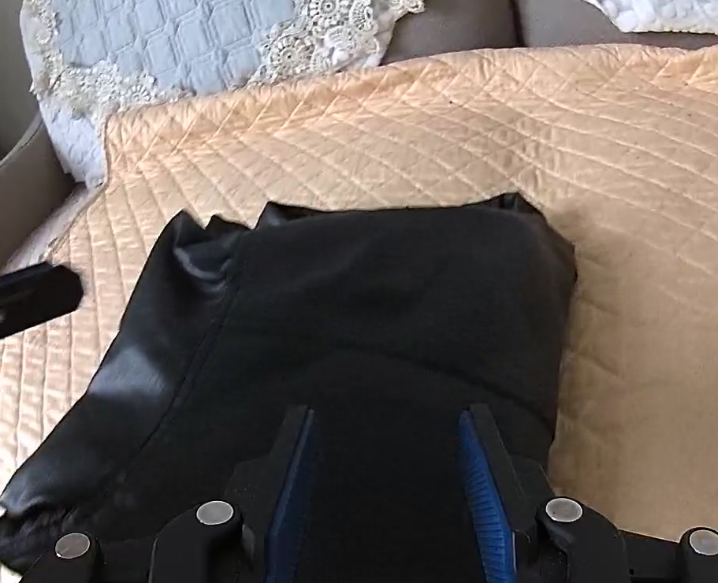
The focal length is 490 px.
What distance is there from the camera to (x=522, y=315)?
0.661ft

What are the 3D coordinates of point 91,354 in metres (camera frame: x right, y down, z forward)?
(-0.205, 0.047, 0.328)

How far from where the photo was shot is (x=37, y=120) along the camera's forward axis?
68.8 centimetres

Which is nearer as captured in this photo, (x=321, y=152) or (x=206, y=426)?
(x=206, y=426)

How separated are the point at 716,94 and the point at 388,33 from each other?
0.330m

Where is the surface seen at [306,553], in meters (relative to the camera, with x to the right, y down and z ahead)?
(-0.017, 0.079, 0.132)

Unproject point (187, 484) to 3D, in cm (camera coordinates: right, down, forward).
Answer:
(-5.9, 6.6, 15.0)

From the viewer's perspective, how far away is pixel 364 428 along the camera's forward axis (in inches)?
6.40

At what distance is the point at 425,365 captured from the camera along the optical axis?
18.0 centimetres

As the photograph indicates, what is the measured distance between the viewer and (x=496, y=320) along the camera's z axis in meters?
0.195

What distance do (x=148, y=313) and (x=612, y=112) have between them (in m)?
0.394

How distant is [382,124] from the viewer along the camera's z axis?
45.8 cm

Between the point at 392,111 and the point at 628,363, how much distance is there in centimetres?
35.4

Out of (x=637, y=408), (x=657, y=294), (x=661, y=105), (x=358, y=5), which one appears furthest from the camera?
(x=358, y=5)

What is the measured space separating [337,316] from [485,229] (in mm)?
89

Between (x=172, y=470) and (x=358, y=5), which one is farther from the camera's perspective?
(x=358, y=5)

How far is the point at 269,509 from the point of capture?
0.079 metres

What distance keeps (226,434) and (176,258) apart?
0.113 m

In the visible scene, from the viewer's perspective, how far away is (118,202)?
51.6 cm

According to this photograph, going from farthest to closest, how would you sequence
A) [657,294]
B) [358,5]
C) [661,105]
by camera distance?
1. [358,5]
2. [661,105]
3. [657,294]

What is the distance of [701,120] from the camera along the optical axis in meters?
0.316

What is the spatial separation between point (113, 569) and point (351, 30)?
0.493 m
